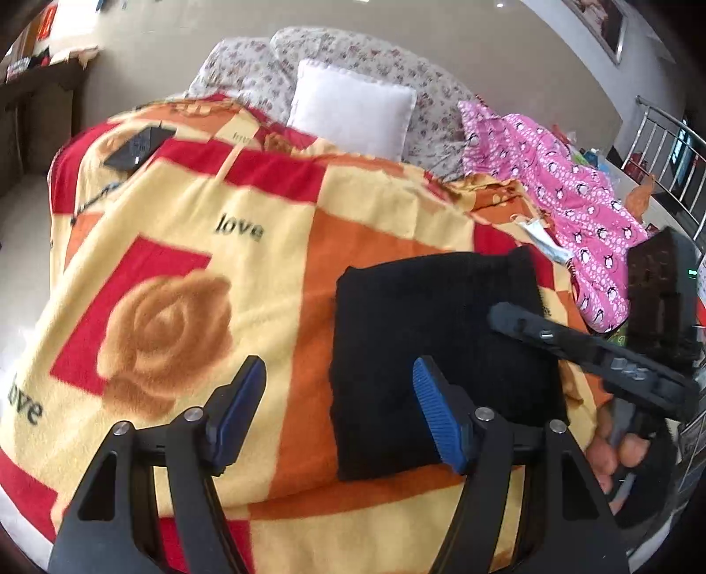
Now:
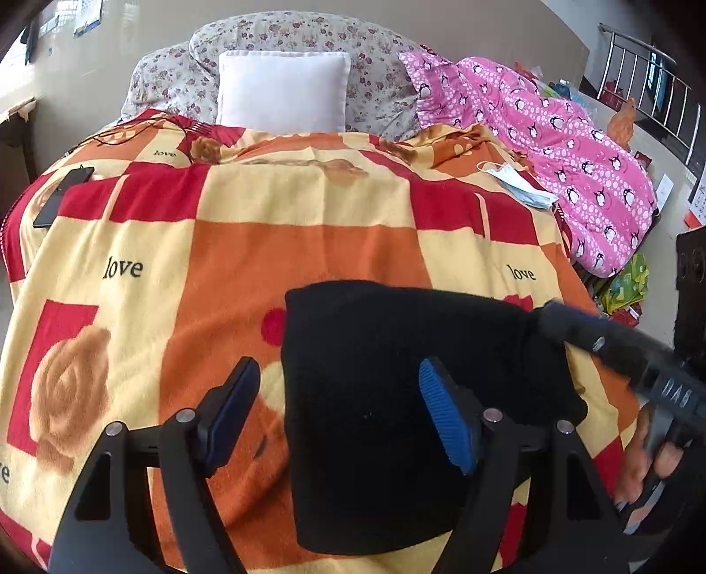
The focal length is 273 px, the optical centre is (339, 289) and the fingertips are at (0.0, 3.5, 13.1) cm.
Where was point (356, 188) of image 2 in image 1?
[438, 217]
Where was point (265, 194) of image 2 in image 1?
[373, 202]
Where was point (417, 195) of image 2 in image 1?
[477, 233]
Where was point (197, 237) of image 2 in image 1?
[316, 221]
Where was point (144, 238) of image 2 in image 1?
[264, 207]
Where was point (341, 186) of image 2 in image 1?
[428, 212]
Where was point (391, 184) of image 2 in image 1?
[461, 220]
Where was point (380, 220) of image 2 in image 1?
[450, 247]
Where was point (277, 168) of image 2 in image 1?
[385, 183]
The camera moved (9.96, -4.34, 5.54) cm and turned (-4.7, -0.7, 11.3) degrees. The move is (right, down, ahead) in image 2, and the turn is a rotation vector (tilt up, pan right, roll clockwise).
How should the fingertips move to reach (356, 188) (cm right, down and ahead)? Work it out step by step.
Same point in image 1: (438, 217)
Lens distortion: too large to triangulate
Depth by eye ≈ 29.3 cm
Right of the camera ≈ 2.0 cm
Down from the camera ≈ -11.3 cm
Offset = (right, down, depth) - fingertips = (2.0, -11.3, 29.3) - (0.0, 3.5, 13.1) = (2.0, -14.8, 16.2) cm
Between the fingers? no
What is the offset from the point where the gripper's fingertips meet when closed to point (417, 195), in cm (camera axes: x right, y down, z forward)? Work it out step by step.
Same point in image 1: (477, 233)
Lens distortion: too large to triangulate
Depth by eye ≈ 30.7 cm
Right of the camera ≈ 9.5 cm
Down from the camera ≈ -11.3 cm
Offset = (right, down, depth) - fingertips = (9.5, -11.3, 30.7) - (0.0, 3.5, 13.1) = (9.5, -14.8, 17.6) cm
Between the fingers? no
